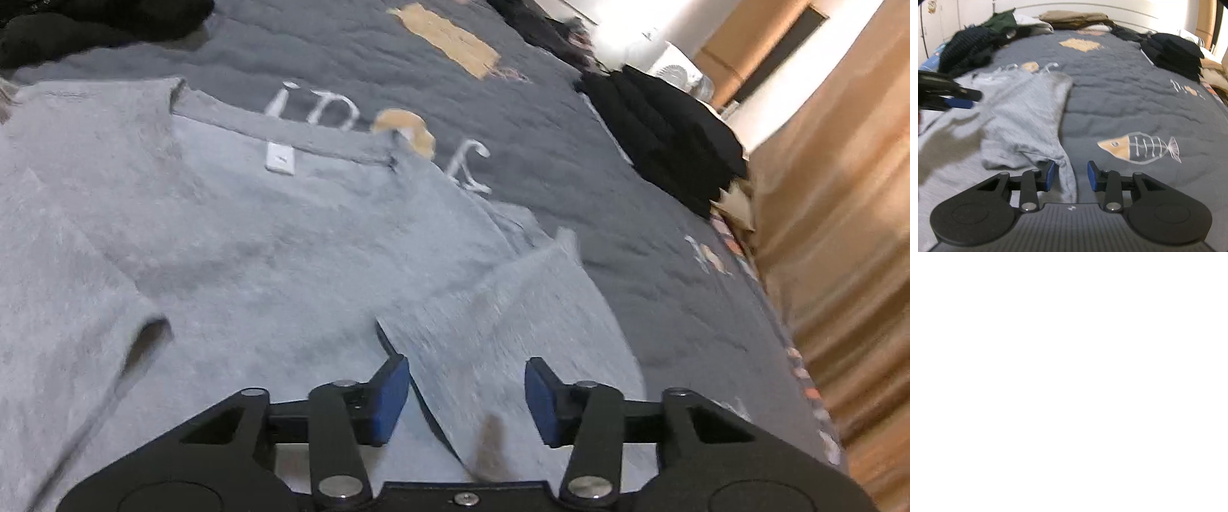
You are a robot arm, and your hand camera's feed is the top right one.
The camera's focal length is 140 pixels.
1. How far does the dark quilted bed located at (1121, 100) lie from the point of view of this shot? Tell me briefly.
It's roughly 27.6 cm from the lens.
2. Which object lies further away from the lens, point (1064, 116) or point (1092, 6)? Tell me briefly.
Point (1092, 6), it's more distant.
3. Is point (1081, 134) nearer to the camera than point (1147, 20), or the other way round? Tell me briefly.
Closer: point (1081, 134)
4. Does point (965, 142) lie farther from the camera than point (981, 35)?
No.
5. Judging from the image, how far is point (1092, 6) from the dark quilted bed located at (1121, 100)? Tell me briefly.
About 148.5 cm, straight-line.
